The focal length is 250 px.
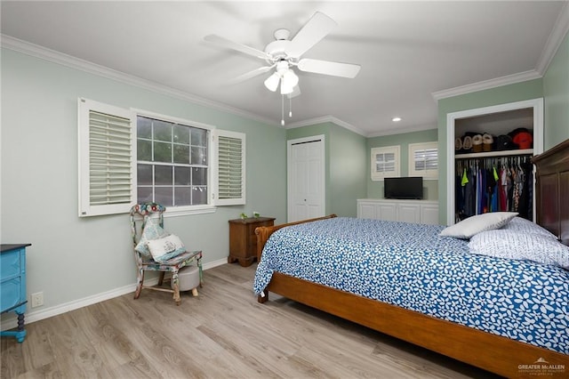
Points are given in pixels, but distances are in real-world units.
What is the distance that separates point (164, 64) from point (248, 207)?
2.50 meters

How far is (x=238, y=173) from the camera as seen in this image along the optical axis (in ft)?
13.7

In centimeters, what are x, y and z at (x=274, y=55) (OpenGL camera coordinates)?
(-9, 114, -212)

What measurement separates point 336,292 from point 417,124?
4566 millimetres

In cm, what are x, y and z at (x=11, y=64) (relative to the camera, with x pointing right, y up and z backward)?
(-243, 111, -222)

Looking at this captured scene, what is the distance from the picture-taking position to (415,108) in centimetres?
414

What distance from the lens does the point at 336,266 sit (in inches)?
83.6

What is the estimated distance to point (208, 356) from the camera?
1814 millimetres

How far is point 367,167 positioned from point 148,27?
524 centimetres

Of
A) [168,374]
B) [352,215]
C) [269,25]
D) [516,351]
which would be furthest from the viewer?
[352,215]

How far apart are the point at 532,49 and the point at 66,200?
15.8ft

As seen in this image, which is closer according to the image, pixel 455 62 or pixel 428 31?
pixel 428 31

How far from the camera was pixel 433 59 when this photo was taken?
8.43ft

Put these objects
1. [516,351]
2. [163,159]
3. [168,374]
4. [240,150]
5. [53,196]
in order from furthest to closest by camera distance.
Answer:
1. [240,150]
2. [163,159]
3. [53,196]
4. [168,374]
5. [516,351]

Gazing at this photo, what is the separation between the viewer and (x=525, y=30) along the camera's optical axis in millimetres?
2117

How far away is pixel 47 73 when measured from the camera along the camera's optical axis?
241 centimetres

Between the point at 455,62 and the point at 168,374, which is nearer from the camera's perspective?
the point at 168,374

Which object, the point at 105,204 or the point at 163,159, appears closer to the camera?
the point at 105,204

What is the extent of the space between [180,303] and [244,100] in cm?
282

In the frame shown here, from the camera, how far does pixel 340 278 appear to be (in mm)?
2090

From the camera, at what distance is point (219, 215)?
3.97 meters

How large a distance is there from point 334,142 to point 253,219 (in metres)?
2.12

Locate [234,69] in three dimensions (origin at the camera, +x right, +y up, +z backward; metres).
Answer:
(-0.56, 1.34, -2.79)
